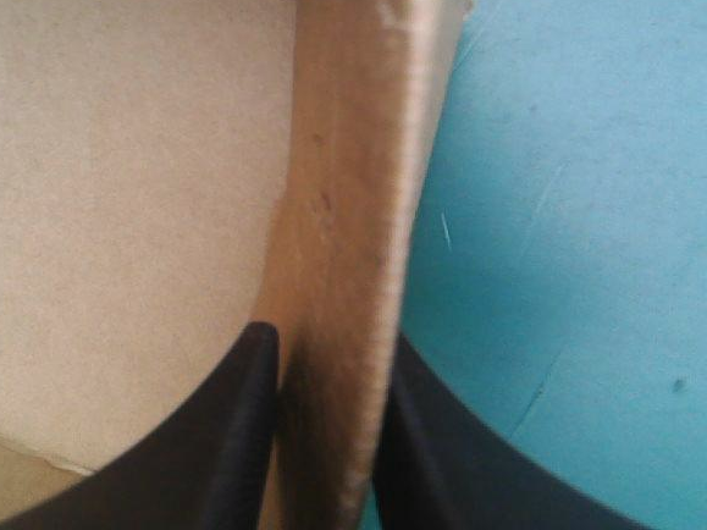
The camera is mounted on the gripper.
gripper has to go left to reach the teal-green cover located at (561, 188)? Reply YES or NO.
NO
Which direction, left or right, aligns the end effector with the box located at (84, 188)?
Left for the box located at (84, 188).
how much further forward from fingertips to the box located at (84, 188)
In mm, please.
The box located at (84, 188) is 82 mm ahead.
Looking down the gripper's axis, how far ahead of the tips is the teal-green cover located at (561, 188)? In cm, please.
The teal-green cover located at (561, 188): 6.2 cm.
